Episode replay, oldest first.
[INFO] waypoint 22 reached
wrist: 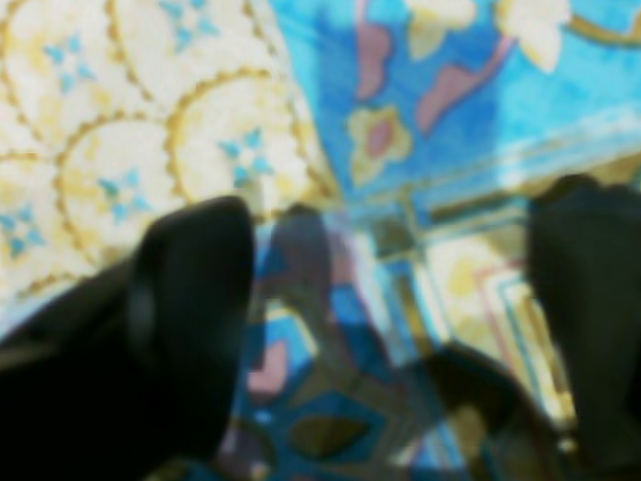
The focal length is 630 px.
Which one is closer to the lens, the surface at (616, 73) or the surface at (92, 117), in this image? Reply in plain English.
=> The nearer one is the surface at (616, 73).
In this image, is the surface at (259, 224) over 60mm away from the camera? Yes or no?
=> yes
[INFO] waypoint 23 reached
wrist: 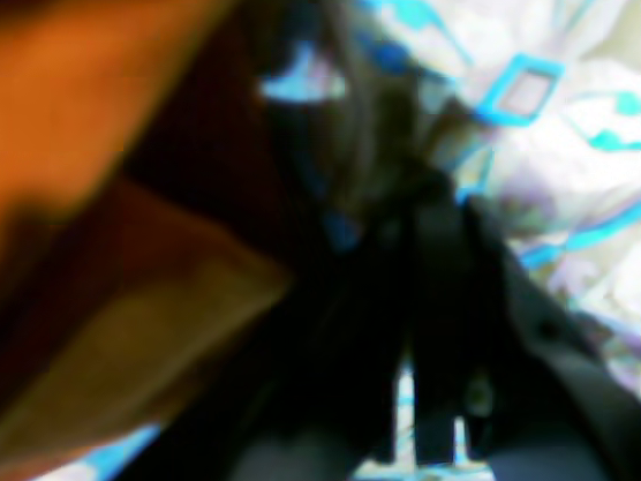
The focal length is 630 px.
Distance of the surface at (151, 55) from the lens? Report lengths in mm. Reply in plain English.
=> About 90mm.
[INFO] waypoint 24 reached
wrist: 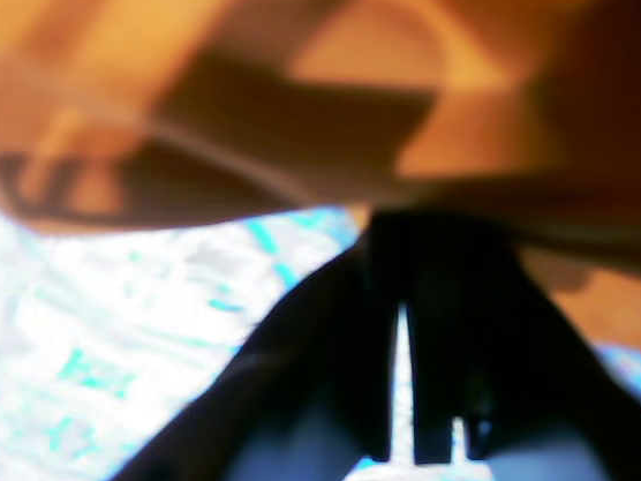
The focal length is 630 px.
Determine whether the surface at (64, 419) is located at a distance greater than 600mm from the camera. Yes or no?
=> no
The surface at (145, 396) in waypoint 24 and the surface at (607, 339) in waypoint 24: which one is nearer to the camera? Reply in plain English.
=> Pretty sure it's the surface at (607, 339) in waypoint 24.
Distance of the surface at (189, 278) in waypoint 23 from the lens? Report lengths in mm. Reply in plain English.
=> Close to 99mm.
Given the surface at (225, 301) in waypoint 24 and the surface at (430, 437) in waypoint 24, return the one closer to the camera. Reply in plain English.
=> It looks like the surface at (430, 437) in waypoint 24 is nearer.
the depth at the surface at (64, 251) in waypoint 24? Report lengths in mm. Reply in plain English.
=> 212mm from the camera.
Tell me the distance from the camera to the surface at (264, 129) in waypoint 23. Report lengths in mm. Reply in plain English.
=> That's 102mm.
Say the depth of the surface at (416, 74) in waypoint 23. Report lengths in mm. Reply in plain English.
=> The surface at (416, 74) in waypoint 23 sits about 98mm away.
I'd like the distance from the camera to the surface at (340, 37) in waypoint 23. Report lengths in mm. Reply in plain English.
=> The surface at (340, 37) in waypoint 23 sits about 95mm away.
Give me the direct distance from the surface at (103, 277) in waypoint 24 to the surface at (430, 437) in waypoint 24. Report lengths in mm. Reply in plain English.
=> About 151mm apart.
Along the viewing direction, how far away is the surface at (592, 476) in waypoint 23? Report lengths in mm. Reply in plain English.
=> It's 59mm away.
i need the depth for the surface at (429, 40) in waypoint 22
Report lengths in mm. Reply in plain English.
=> It's 120mm away.
